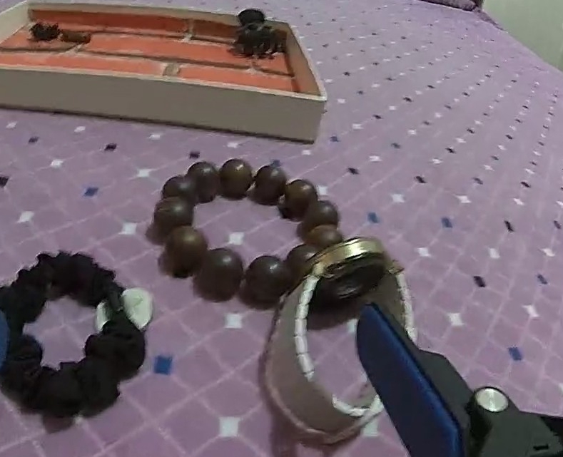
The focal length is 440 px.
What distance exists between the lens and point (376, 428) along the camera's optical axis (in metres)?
0.151

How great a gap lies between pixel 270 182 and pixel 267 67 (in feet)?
0.774

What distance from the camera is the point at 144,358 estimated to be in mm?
154

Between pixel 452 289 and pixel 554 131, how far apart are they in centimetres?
38.4

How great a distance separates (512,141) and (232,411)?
1.293ft

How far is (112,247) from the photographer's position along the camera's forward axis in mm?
194

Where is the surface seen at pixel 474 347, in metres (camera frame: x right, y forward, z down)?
(0.092, 0.188, 0.056)

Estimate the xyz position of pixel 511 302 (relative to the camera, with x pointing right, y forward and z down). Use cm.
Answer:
(12.8, 21.6, 4.2)

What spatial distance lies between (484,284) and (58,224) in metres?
0.225

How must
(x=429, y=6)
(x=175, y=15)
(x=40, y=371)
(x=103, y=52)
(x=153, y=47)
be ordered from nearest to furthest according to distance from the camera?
(x=40, y=371), (x=103, y=52), (x=153, y=47), (x=175, y=15), (x=429, y=6)

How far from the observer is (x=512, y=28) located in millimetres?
1254

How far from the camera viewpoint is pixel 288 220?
9.40 inches

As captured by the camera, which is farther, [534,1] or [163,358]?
[534,1]

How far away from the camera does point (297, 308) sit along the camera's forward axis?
0.506ft

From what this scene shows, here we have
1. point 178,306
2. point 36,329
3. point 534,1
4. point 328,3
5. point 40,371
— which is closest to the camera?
point 40,371

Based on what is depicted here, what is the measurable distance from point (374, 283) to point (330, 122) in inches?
7.79

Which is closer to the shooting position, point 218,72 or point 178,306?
point 178,306

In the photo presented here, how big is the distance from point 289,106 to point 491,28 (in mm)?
1044

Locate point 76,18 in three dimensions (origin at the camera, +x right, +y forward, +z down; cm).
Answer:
(-23.8, 44.6, -25.5)

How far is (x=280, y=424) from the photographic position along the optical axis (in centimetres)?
14.5

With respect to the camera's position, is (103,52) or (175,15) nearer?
(103,52)

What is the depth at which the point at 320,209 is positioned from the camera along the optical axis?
0.227 m

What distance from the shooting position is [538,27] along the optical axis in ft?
4.122
